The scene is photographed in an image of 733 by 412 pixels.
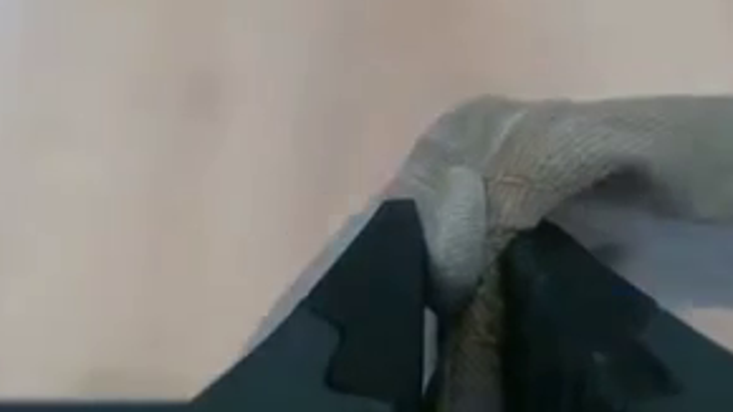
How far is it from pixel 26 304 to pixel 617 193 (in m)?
0.313

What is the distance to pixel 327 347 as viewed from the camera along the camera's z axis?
0.070m

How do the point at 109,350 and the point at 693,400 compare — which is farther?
the point at 109,350

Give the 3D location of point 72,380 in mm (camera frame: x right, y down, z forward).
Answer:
(-120, 70, 344)

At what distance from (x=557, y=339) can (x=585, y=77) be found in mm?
281

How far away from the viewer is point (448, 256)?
0.314 ft

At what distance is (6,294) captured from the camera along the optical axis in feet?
1.197

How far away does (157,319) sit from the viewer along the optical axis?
34.4 cm

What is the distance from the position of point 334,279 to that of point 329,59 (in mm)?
295

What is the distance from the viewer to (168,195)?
1.192 ft

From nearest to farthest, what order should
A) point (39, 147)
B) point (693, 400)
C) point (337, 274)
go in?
point (693, 400) < point (337, 274) < point (39, 147)

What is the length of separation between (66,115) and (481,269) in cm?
33.7

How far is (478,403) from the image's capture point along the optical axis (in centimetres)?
9.6

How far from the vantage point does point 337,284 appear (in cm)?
8.2

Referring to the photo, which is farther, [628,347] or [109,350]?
[109,350]

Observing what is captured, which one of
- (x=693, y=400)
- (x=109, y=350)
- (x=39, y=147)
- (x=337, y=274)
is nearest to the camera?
(x=693, y=400)

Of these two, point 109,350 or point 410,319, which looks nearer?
point 410,319

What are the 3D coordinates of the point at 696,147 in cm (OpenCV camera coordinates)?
(4.4, -0.8, 11.0)

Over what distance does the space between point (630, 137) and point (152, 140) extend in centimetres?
29.9

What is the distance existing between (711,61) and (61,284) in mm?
288

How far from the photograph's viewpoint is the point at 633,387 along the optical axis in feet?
0.210

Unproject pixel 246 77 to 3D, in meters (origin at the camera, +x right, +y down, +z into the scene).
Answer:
(-0.055, -0.060, 0.376)

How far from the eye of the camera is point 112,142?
37.9 centimetres
